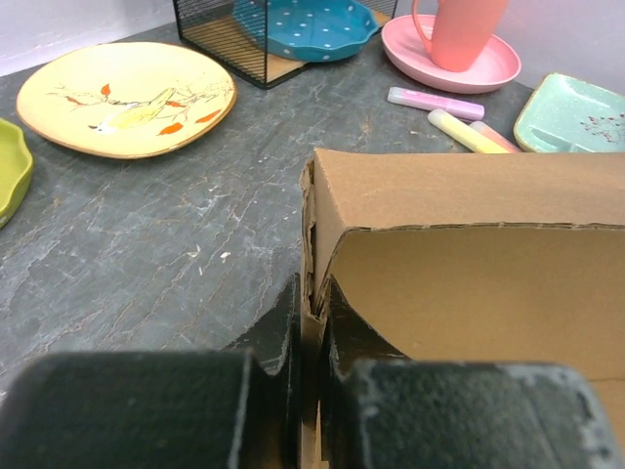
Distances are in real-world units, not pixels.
**Question:** what is distance between the spot at (116, 336) and the spot at (479, 50)
Roughly is fine. Tell me briefly.
**Answer:** Roughly 54 centimetres in a straight line.

**Question:** Give the depth of the spot at (116, 336) relative to the camera. Roughly is fine. Tell me briefly.
**Answer:** Roughly 26 centimetres from the viewpoint.

**Question:** Determine whether the spot at (215, 447) is positioned farther from the camera than the spot at (479, 50).
**Answer:** No.

